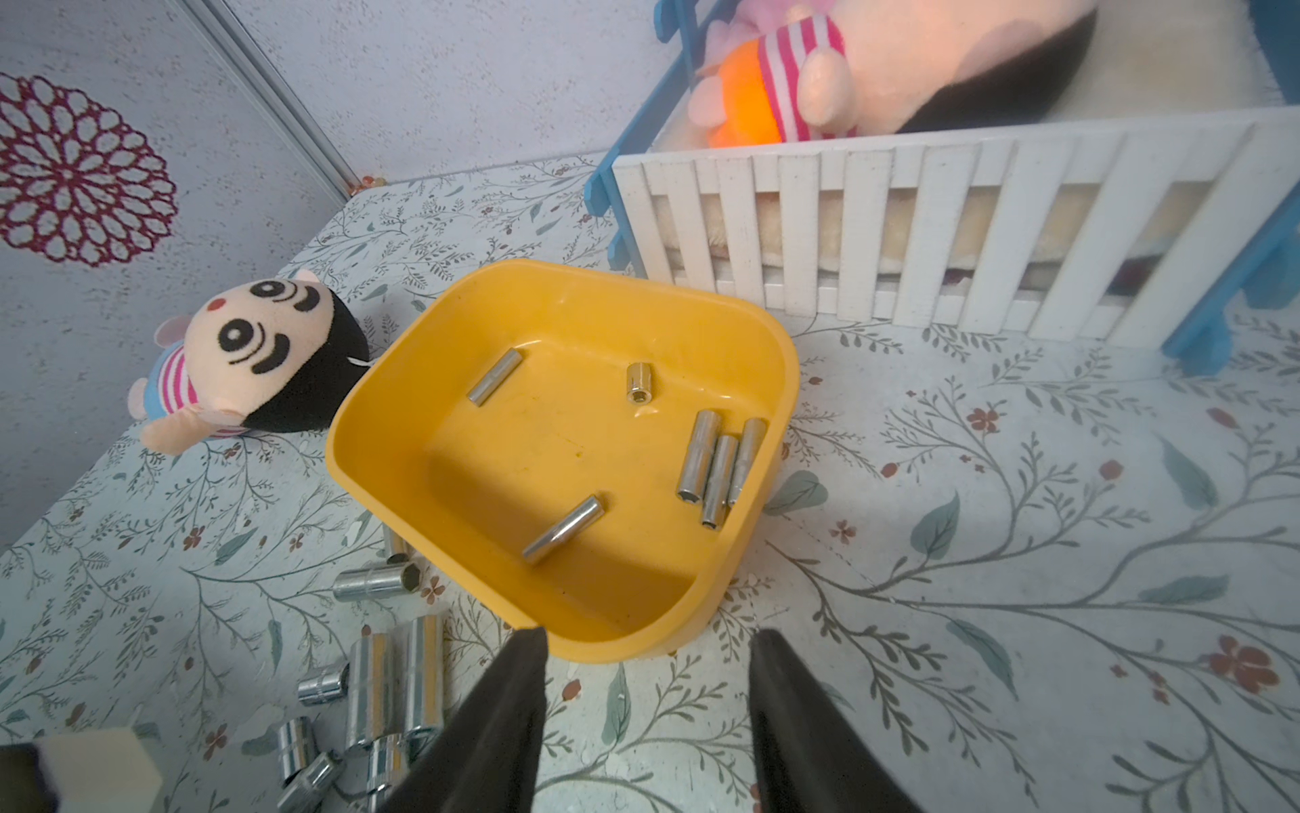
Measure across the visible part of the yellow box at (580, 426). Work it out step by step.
True size ~ 16.7 cm
Edge pixels: (472, 593), (672, 287)
Apparent size = sqrt((672 - 472)**2 + (593 - 287)**2) = 366 px
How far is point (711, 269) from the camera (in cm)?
29.5
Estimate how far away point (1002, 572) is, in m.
0.186
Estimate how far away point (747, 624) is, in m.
0.203
